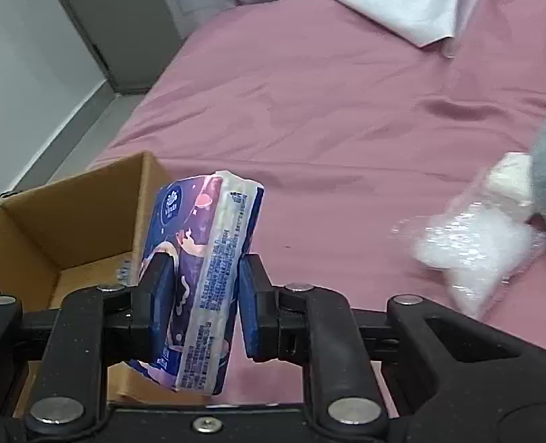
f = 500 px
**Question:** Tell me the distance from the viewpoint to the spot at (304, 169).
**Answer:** 40.9 centimetres, roughly.

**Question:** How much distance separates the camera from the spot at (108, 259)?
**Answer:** The camera is 42.9 centimetres from the spot at (108, 259).

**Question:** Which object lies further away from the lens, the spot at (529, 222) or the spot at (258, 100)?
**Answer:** The spot at (258, 100) lies farther out.

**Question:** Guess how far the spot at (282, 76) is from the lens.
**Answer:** The spot at (282, 76) sits about 52.3 centimetres away.

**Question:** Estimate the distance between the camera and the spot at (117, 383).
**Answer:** It's roughly 23.1 centimetres from the lens.

